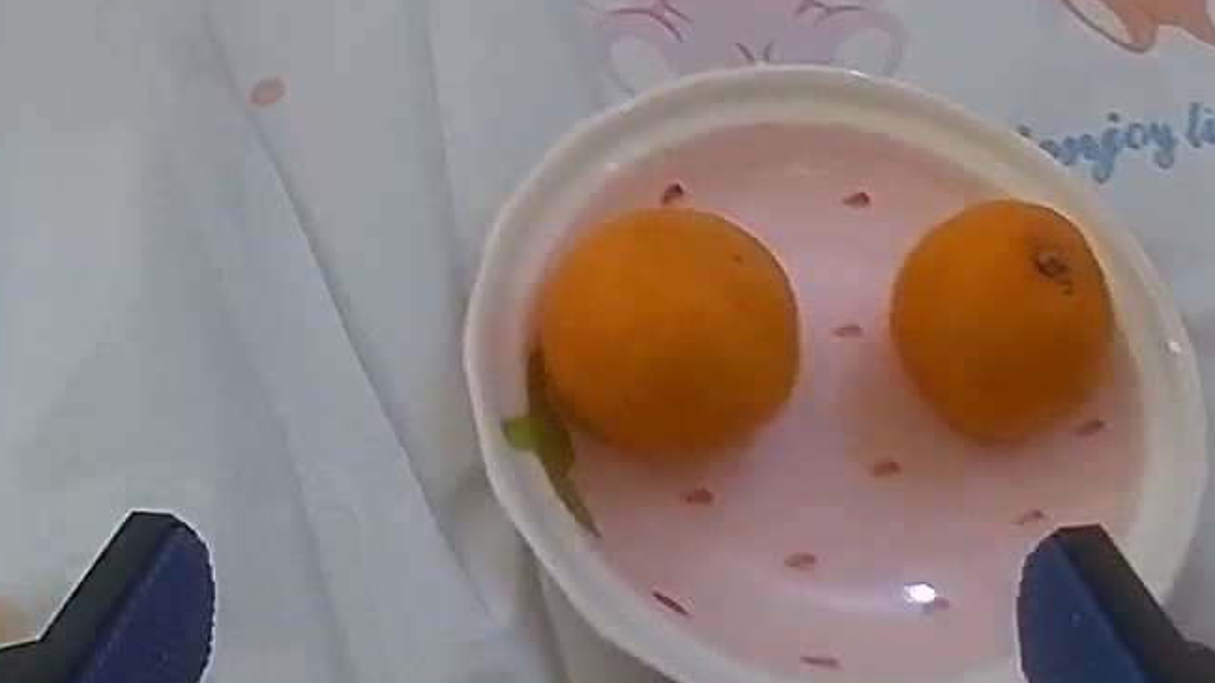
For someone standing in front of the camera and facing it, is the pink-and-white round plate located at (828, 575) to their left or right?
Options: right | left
left
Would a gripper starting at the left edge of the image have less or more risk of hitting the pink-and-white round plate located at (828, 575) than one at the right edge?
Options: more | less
less
